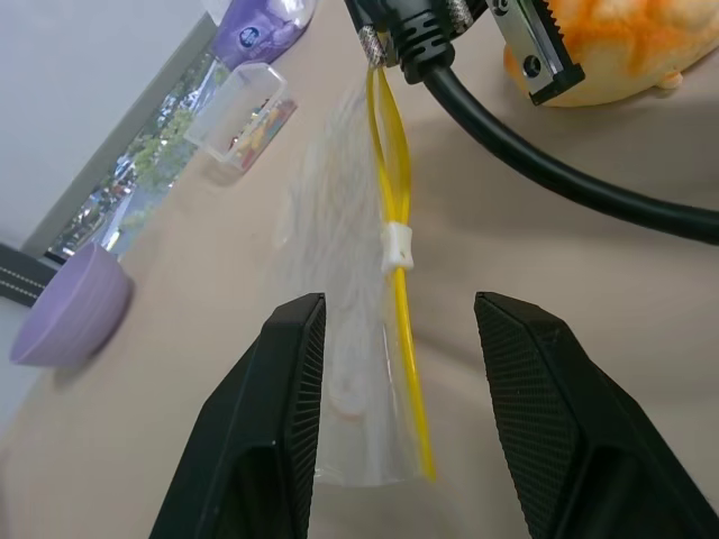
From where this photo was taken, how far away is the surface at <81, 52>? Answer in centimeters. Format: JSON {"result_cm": 58.8}
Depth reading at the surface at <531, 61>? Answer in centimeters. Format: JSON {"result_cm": 11.5}
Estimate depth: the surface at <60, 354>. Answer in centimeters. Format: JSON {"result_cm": 38.4}
